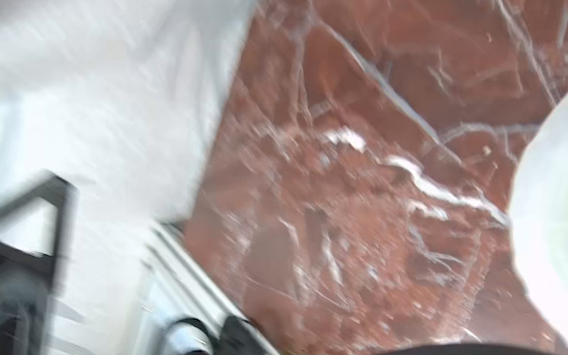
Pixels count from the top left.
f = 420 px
Which is nearer to us in this shot, point 225,34 or point 554,38?
Answer:
point 554,38
closer to camera: point 506,56 or point 176,321?
Answer:
point 506,56
Which one is closer up, point 87,326 or point 391,265?
Answer:
point 391,265
Checking: how far is point 313,75 from my camera right now? Measure in inches.
Answer:
19.6 in
How much is the distance from point 87,326 to point 554,38? Measure in inches.
Answer:
27.2 in
